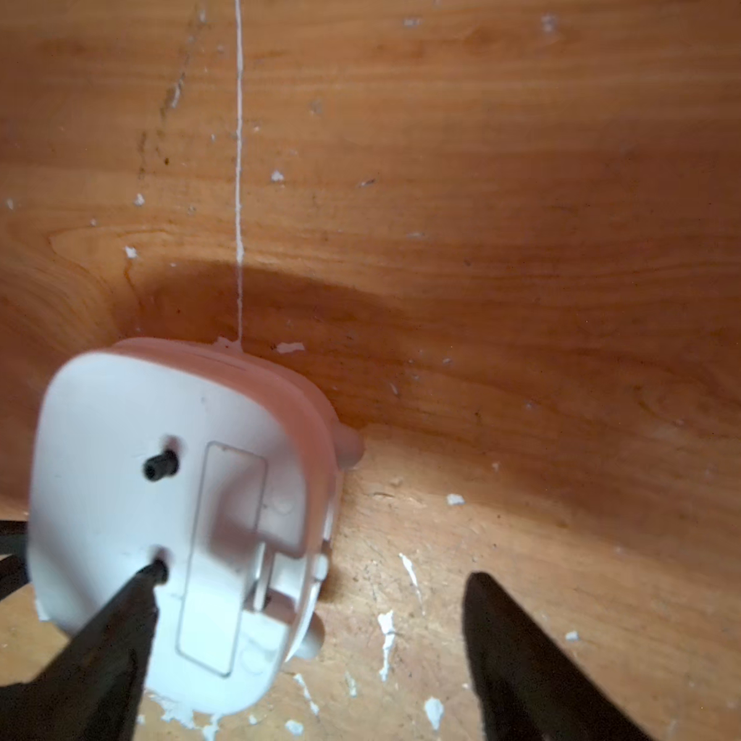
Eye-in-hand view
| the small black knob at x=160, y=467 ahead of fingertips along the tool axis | 2.2 cm |
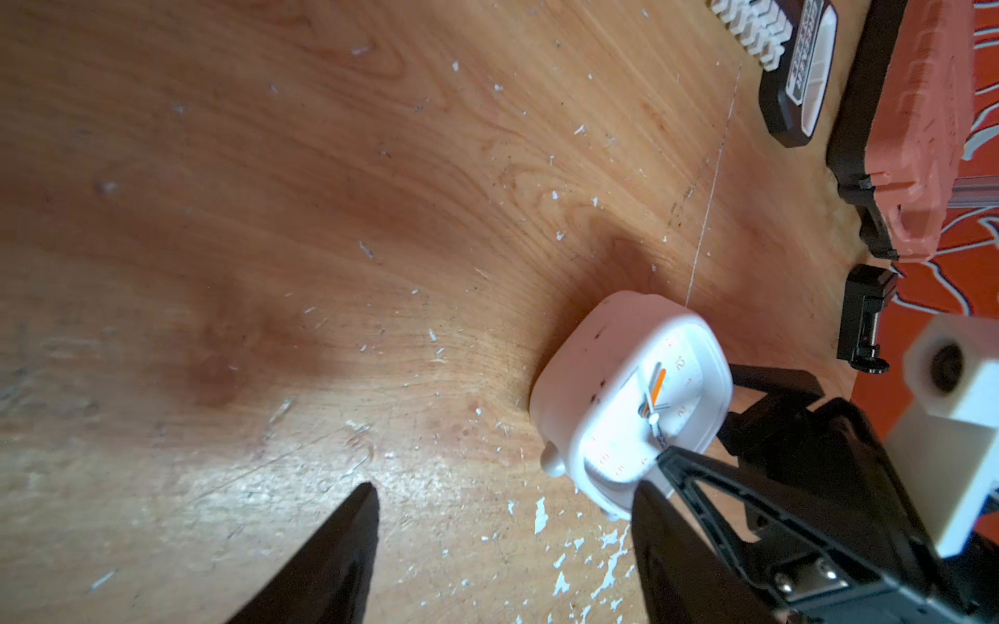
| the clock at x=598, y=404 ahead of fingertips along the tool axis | 4.9 cm |
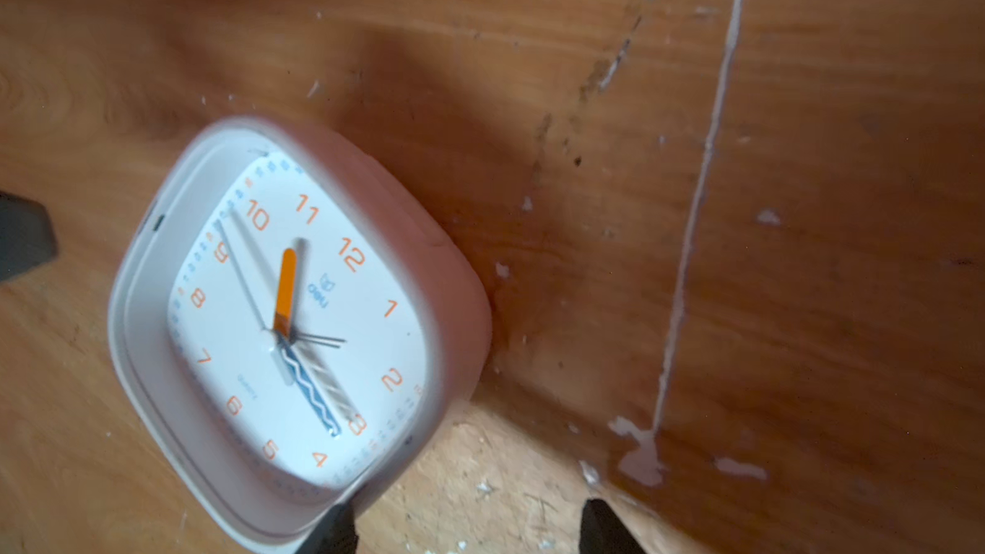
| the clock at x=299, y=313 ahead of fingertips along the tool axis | 5.4 cm |
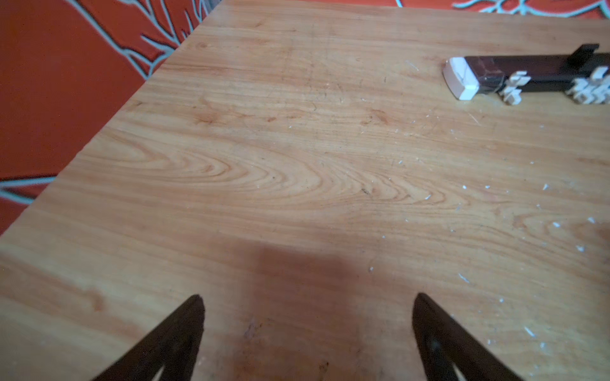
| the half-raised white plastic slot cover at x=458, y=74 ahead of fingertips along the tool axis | 19.1 cm |
